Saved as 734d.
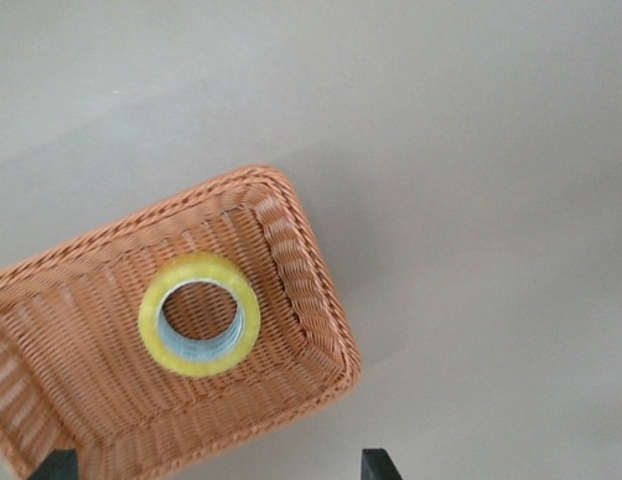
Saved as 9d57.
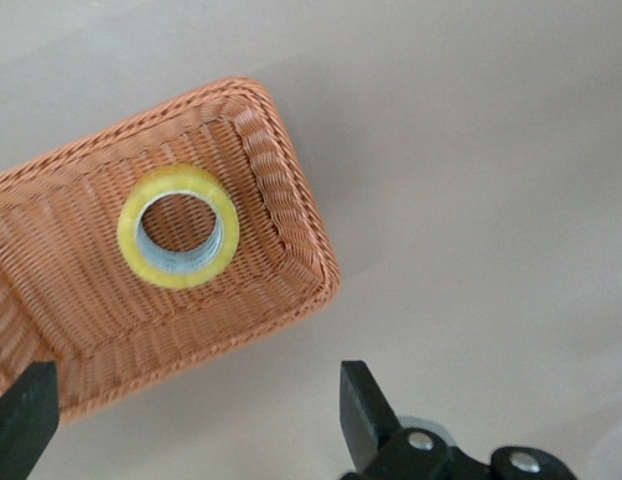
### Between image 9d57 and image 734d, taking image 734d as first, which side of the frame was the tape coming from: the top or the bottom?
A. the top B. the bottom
B.

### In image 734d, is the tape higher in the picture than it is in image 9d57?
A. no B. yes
A.

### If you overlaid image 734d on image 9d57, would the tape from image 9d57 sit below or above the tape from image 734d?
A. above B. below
A.

